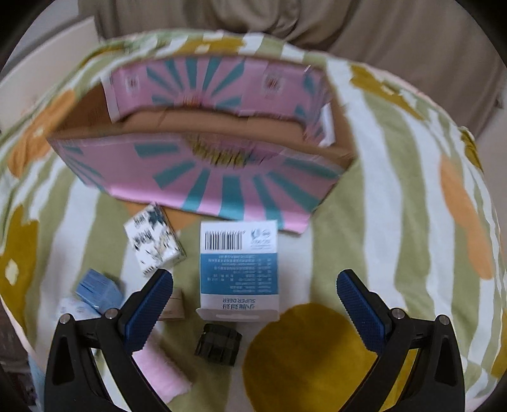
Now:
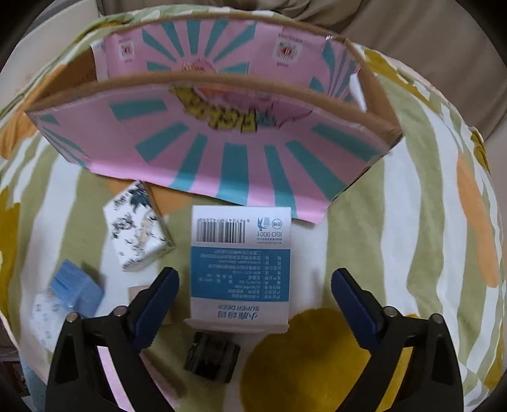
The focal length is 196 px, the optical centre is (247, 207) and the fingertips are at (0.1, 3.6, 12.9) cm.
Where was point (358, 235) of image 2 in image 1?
[341, 240]
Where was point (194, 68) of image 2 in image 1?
[194, 102]
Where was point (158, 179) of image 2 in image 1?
[171, 202]
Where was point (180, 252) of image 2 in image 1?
[191, 260]
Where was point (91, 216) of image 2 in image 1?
[111, 232]
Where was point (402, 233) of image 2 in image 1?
[385, 236]
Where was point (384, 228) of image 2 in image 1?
[366, 233]
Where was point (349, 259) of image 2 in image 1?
[333, 262]
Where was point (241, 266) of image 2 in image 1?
[239, 267]
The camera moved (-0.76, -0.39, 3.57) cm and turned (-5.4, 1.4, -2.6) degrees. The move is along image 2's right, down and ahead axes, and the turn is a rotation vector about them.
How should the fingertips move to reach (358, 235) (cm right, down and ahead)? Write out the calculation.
Same point in image 1: (341, 240)
Lens distortion: too large to triangulate
Depth by eye ≈ 14.8 cm
Right of the camera ≈ 9.6 cm
Down from the camera ≈ 2.4 cm
From the fingertips = (right, down, depth) - fingertips = (9.6, 2.4, 14.8) - (0.1, 3.6, 12.9) = (9.5, -1.2, 1.9) cm
Would the fingertips close on that exact spot? no
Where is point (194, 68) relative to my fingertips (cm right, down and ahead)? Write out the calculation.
Same point in image 1: (194, 102)
Lens distortion: too large to triangulate
Depth by eye ≈ 20.0 cm
Right of the camera ≈ -6.8 cm
Down from the camera ≈ -18.1 cm
From the fingertips = (right, down, depth) - fingertips = (-6.8, -18.1, 20.0) - (0.1, 3.6, 12.9) = (-6.9, -21.7, 7.1) cm
Would the fingertips close on that exact spot? no
